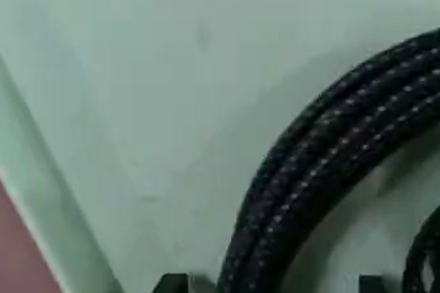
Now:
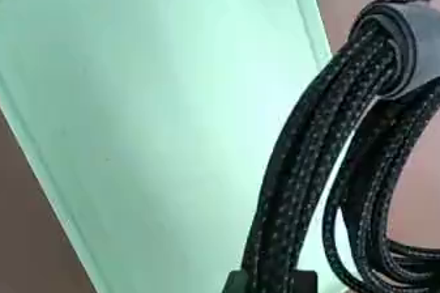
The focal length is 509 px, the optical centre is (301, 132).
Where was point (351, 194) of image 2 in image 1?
moved
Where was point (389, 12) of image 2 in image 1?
moved
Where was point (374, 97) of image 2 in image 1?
moved
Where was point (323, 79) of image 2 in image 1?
moved
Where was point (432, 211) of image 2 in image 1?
out of view
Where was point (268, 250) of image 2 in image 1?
moved
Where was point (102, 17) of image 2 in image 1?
out of view
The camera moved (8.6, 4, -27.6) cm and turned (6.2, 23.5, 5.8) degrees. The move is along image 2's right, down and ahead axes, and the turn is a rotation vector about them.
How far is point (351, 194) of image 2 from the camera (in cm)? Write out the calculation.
In image 1: it moved, so can't triangulate
Estimated depth ≈ 16.7 cm
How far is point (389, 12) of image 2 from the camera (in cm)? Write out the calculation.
In image 1: it moved, so can't triangulate
Estimated depth ≈ 14.5 cm
